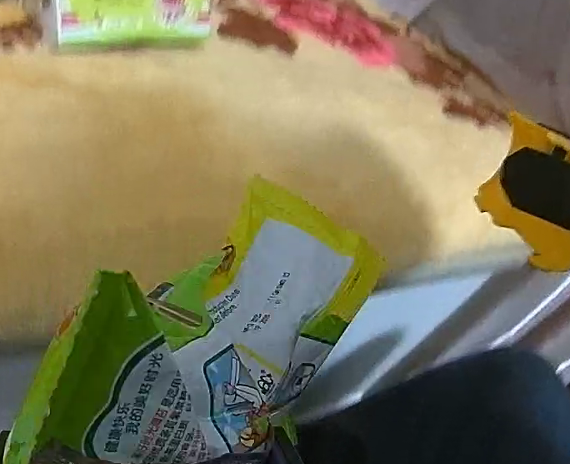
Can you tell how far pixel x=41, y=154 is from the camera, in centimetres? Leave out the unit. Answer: 20.5
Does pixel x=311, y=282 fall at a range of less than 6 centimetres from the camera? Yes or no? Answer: no
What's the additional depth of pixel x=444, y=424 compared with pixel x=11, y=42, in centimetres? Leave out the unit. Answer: 8.0
